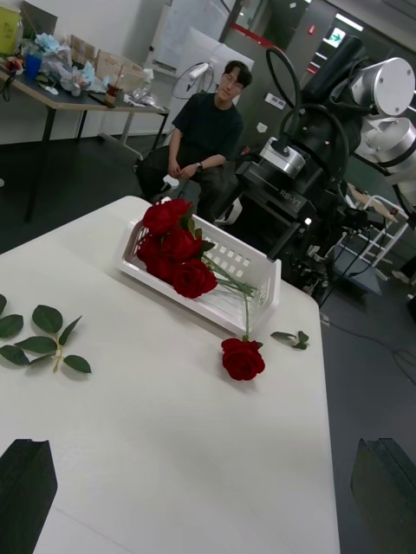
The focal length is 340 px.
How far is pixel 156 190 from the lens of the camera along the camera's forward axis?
2824 mm

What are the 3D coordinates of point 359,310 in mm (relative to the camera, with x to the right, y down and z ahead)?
(1519, 330, 3361)

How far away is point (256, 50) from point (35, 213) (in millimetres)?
4112

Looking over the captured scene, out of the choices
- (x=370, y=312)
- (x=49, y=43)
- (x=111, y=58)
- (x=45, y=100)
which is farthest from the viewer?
(x=370, y=312)

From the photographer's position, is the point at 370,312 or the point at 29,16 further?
the point at 370,312

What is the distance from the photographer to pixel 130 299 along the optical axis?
711 millimetres

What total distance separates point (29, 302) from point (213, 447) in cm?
39.0

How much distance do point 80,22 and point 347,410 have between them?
331.1cm

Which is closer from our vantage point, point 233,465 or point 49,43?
point 233,465

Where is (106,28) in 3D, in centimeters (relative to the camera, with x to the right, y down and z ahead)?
(-83.4, -208.4, 280.2)

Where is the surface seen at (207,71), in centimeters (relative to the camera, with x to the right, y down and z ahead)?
(1.4, -206.5, 337.2)

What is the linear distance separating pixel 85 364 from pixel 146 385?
4.08 inches

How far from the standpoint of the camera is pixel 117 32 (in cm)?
294.9

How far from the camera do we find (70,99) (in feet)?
6.093

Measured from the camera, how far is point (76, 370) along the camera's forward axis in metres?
0.518

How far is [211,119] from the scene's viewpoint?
2.510m

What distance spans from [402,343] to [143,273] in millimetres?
3217

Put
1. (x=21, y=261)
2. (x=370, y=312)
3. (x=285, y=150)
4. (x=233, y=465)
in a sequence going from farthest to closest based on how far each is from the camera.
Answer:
1. (x=370, y=312)
2. (x=21, y=261)
3. (x=233, y=465)
4. (x=285, y=150)

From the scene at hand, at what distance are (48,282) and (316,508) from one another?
0.595 meters

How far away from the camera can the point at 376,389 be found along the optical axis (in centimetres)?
236.3

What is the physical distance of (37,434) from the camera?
423 mm

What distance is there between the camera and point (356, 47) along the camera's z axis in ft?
1.419

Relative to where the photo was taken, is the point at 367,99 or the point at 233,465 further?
the point at 233,465
